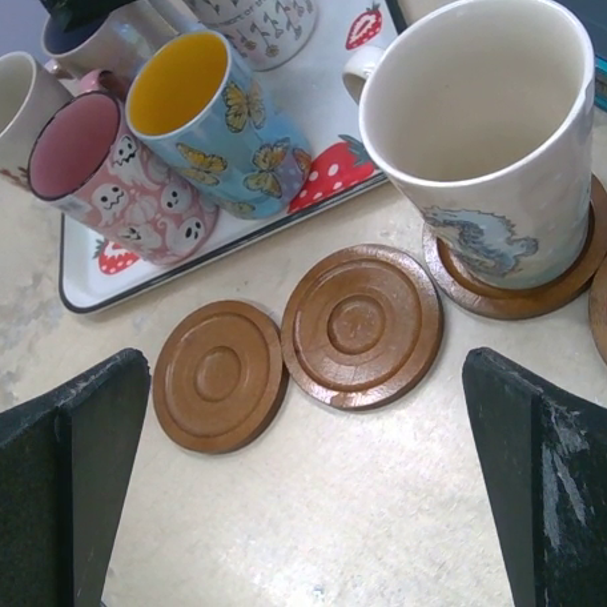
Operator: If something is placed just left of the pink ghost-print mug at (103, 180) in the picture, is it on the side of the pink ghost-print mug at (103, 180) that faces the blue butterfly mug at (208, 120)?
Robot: No
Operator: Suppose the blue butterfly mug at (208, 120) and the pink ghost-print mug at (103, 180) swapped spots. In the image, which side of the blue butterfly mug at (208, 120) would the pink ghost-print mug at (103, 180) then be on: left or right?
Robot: Right
